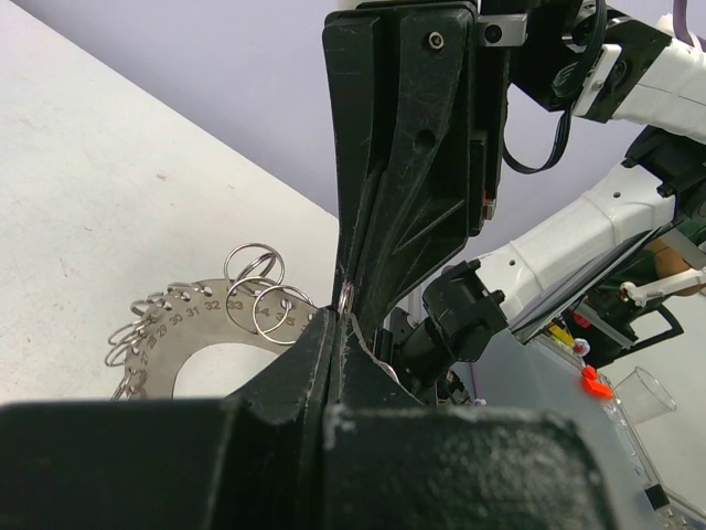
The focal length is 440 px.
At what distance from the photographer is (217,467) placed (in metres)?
0.03

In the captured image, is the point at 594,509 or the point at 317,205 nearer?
the point at 594,509

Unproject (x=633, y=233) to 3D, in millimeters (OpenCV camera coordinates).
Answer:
(287, -37, 435)

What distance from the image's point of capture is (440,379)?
56.8 centimetres

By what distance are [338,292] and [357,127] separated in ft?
0.21

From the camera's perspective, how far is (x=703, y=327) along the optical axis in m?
1.65

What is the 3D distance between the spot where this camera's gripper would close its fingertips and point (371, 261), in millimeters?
32

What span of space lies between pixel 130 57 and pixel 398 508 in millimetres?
831

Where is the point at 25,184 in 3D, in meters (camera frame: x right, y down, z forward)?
(-0.306, -0.080, 0.404)

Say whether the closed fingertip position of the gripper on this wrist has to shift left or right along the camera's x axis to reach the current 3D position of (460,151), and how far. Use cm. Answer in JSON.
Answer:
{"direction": "right", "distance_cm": 5.1}

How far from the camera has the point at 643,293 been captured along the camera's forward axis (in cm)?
130.9

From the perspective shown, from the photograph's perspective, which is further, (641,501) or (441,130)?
(641,501)

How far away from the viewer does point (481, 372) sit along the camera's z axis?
0.65 meters

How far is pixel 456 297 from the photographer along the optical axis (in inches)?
18.37

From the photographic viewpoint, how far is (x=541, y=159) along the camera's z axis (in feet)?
2.26

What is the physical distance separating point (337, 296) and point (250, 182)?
521 mm

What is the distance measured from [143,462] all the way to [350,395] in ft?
0.16

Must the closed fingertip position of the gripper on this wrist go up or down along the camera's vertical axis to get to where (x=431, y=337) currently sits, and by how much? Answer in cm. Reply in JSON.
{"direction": "down", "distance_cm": 6.1}

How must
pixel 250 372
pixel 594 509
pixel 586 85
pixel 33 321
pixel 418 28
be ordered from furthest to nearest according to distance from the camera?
pixel 250 372 > pixel 33 321 > pixel 586 85 > pixel 418 28 > pixel 594 509

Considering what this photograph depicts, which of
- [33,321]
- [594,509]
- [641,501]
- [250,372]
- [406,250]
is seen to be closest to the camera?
[594,509]

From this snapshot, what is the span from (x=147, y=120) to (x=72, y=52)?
156 millimetres

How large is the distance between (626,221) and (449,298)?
7.42 inches

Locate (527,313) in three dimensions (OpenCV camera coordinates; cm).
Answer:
(33.1, 8.0, 80.9)

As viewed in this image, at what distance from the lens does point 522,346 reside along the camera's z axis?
804 mm

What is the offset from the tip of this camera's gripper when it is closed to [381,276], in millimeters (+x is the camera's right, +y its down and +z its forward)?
(17, -14, 22)

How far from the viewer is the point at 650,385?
0.75m

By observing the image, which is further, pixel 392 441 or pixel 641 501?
pixel 641 501
